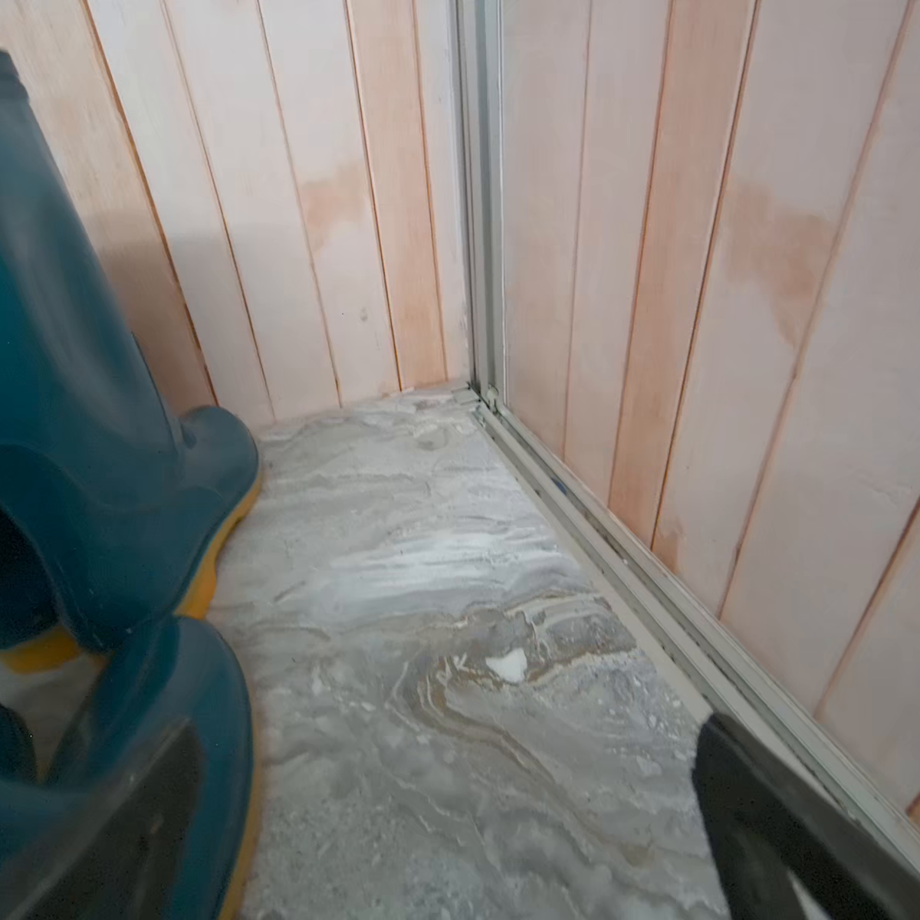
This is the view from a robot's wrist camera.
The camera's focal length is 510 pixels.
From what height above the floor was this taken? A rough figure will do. 24 cm
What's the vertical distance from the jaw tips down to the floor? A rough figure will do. 14 cm
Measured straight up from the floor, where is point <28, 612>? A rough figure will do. 4 cm
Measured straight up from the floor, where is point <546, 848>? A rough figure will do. 0 cm
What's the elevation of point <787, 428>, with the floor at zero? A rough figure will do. 9 cm
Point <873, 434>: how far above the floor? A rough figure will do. 11 cm
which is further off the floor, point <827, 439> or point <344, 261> Point <344, 261>
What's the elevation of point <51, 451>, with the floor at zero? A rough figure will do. 13 cm
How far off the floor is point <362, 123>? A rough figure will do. 23 cm
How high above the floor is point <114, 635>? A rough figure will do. 3 cm
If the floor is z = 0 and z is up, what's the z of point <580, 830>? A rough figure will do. 0 cm
